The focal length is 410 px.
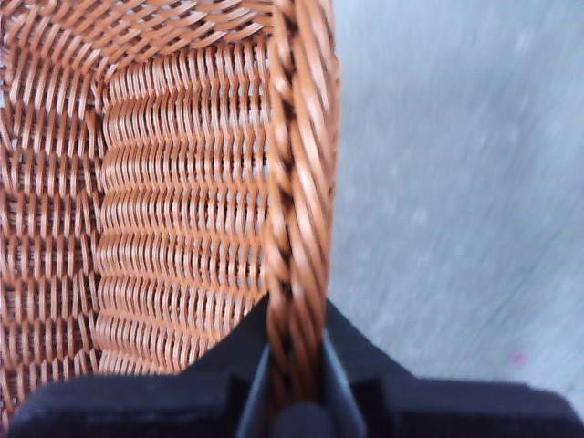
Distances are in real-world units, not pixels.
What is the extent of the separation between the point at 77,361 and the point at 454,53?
1.210 feet

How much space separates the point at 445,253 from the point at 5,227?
288 millimetres

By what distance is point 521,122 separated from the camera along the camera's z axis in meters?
0.339

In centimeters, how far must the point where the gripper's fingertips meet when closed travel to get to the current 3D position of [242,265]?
4.3

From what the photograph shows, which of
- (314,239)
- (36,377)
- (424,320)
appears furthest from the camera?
(424,320)

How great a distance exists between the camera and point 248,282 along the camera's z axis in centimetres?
16.8

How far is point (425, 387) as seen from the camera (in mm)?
58

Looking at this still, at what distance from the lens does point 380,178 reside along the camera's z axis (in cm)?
35.2

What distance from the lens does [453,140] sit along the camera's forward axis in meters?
0.347

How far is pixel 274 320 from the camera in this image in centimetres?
8.6

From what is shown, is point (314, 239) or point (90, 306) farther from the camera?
point (90, 306)

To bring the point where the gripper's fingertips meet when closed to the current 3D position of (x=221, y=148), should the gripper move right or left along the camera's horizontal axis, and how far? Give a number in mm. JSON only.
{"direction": "left", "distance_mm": 34}

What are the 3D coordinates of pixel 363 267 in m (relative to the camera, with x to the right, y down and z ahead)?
(0.053, 0.041, 0.337)

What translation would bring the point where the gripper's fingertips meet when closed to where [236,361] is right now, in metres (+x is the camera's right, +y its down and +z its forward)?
(-0.013, 0.003, -0.050)

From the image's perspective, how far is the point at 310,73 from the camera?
82 mm

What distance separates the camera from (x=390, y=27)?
38.6cm

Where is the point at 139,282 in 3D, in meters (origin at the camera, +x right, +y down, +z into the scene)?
(-0.079, 0.032, 0.204)

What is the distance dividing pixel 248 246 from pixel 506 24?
335 mm

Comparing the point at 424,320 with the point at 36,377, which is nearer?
the point at 36,377

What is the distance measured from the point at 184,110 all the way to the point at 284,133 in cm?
12.7

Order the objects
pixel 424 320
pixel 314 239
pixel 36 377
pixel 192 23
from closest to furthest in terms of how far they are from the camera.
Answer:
pixel 314 239
pixel 192 23
pixel 36 377
pixel 424 320

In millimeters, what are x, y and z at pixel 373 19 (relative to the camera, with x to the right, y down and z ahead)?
(70, -188, 391)

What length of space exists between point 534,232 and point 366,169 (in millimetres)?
139

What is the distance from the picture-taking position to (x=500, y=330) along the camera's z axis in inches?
12.07

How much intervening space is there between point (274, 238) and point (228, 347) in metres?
0.027

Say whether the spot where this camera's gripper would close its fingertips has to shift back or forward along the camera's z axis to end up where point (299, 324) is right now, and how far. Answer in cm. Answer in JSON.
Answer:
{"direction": "back", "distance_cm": 5.0}
